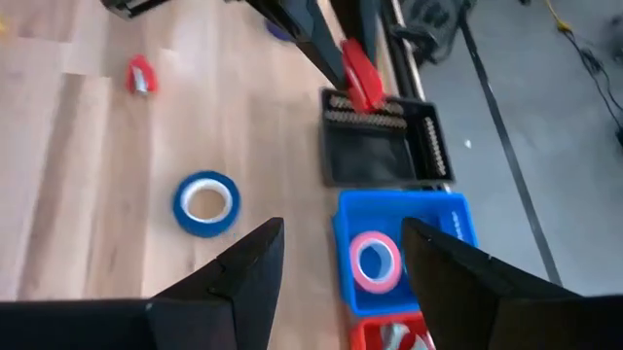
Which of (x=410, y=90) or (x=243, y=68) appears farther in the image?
(x=410, y=90)

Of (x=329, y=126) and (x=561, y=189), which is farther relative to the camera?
(x=561, y=189)

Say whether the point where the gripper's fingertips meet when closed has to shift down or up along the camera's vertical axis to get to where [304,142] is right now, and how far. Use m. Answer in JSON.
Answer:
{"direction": "up", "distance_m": 0.060}

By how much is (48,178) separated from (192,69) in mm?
183

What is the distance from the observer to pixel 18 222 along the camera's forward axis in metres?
0.265

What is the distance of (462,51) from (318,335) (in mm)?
2148

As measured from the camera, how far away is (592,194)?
1.833 meters

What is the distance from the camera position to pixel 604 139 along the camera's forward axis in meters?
2.078

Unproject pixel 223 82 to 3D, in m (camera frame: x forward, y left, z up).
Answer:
(0.377, 0.112, 0.114)

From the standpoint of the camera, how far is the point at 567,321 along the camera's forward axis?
0.045 meters

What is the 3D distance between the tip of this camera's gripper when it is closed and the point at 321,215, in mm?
245

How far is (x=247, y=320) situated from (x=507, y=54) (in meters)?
2.594

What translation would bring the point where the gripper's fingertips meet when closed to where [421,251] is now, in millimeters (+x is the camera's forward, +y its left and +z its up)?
(-20, -19, -3)

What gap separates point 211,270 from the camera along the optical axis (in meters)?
0.068

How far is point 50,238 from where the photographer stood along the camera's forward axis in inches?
10.54

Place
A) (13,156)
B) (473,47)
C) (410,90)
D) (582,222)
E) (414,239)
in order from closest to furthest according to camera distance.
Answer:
1. (414,239)
2. (13,156)
3. (410,90)
4. (582,222)
5. (473,47)

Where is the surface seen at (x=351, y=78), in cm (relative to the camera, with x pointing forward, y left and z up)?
(17.1, -1.9, 5.4)

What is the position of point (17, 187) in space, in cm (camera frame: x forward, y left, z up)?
(27.4, 26.4, -0.9)

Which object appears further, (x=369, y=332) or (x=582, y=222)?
(x=582, y=222)

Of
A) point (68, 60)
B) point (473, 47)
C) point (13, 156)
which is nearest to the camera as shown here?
point (13, 156)

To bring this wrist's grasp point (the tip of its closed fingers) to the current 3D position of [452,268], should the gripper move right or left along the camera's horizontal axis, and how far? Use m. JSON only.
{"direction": "right", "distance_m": 0.021}

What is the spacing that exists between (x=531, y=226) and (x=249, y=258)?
1909 mm

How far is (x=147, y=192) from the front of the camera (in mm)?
305

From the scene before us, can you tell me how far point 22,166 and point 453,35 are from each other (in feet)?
6.376

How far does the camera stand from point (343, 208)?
30.2 centimetres

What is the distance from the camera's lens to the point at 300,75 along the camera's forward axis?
41.7 centimetres

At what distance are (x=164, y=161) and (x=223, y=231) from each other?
0.095 m
